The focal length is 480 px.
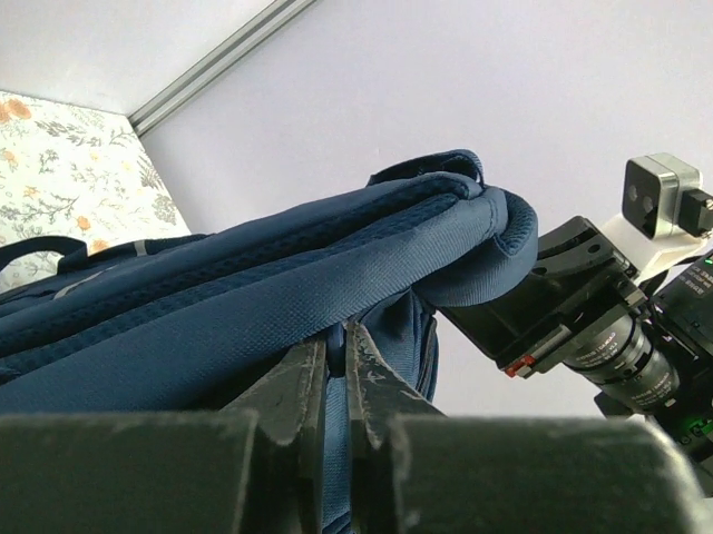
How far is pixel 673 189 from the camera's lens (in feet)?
0.911

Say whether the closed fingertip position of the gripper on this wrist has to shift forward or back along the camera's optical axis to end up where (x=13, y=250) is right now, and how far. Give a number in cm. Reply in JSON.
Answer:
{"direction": "forward", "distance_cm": 28.1}

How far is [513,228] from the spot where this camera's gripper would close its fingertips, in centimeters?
8.6

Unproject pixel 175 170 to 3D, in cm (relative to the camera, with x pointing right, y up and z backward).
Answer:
(-31.4, 16.7, -82.1)

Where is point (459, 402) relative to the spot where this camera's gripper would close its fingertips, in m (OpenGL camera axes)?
(0.171, -0.198, -0.623)

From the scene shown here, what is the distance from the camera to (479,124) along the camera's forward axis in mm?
705

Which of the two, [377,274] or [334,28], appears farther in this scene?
[334,28]

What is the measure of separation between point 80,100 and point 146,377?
719mm

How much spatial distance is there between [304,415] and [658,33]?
2.529 feet

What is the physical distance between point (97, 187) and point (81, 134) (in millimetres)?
93

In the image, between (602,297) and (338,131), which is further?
(338,131)

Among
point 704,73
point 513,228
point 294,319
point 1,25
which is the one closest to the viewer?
point 294,319

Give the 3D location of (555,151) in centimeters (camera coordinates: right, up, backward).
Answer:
(28.3, 16.4, -68.8)

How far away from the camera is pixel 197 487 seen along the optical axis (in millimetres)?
31

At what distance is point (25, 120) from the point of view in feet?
1.926

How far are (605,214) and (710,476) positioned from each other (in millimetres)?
432

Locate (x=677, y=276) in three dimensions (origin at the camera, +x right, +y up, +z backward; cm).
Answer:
(22.2, -0.7, -33.4)

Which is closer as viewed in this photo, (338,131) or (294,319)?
(294,319)

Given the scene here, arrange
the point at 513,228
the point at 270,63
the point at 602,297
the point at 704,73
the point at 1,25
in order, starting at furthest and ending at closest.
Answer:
the point at 270,63 → the point at 704,73 → the point at 1,25 → the point at 602,297 → the point at 513,228

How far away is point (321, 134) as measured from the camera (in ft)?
2.486

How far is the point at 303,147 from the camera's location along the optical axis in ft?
2.516

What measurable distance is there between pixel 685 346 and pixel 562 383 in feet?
1.426

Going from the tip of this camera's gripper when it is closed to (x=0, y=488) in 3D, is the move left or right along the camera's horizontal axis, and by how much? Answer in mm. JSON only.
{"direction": "left", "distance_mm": 17}

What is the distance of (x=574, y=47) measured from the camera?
0.664 m

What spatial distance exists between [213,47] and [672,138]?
676mm

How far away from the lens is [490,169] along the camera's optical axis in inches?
27.99

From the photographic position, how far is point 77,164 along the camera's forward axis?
0.632 m
